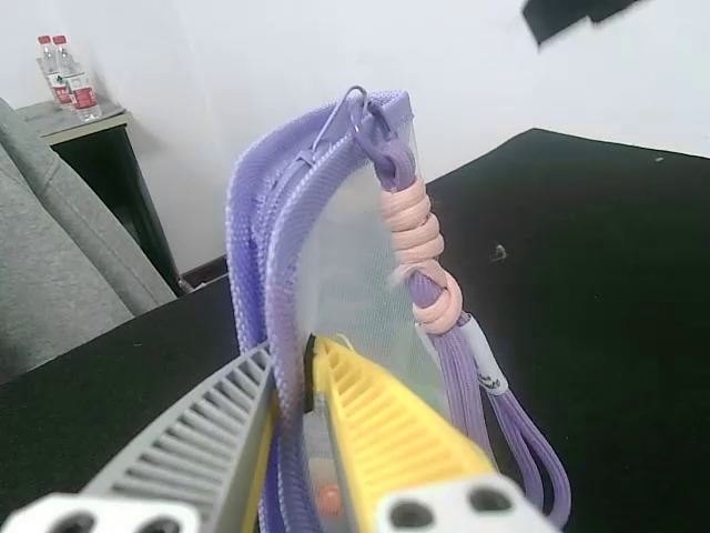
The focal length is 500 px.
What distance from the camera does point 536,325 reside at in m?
0.332

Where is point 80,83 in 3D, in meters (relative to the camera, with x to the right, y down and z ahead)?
(-0.822, -0.549, 1.582)

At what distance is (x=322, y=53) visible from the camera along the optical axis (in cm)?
104.1

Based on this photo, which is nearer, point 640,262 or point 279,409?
point 279,409

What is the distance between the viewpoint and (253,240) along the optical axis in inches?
4.70

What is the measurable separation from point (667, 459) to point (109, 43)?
1.689m

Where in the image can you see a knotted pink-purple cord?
[418,239]

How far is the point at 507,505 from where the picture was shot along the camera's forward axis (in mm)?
74

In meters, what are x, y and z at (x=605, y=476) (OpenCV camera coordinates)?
(0.127, 0.106, 0.246)

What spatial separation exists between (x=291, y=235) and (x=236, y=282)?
0.069 feet

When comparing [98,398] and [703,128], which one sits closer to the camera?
[98,398]

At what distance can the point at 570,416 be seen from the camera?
0.274 metres

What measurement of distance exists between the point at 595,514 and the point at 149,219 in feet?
5.541

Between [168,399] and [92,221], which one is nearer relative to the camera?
[168,399]

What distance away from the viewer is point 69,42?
1.559 m

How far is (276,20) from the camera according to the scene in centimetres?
109.4

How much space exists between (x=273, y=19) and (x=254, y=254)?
3.666 ft

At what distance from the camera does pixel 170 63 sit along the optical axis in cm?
149.6
